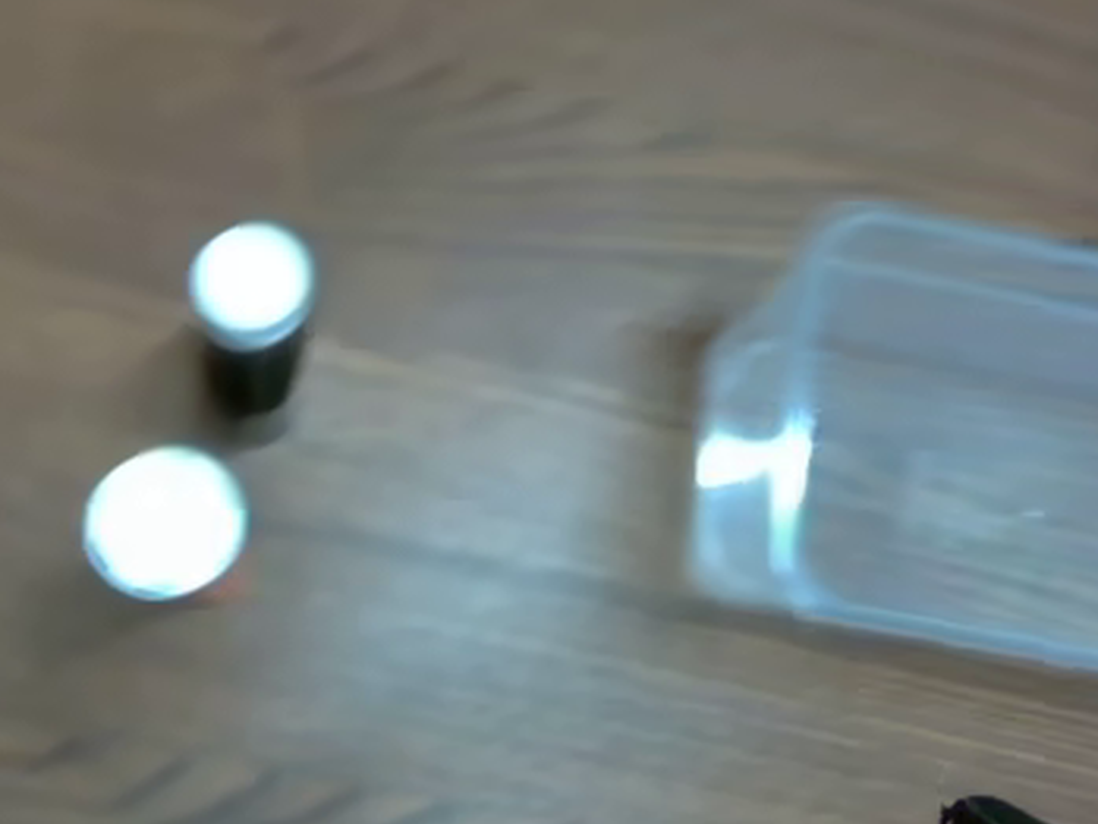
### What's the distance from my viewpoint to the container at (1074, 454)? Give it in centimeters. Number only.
42.5

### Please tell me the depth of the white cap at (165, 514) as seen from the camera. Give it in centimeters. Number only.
23.2

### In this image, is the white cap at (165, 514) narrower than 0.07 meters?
yes

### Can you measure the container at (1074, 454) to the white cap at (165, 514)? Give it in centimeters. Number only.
38.0

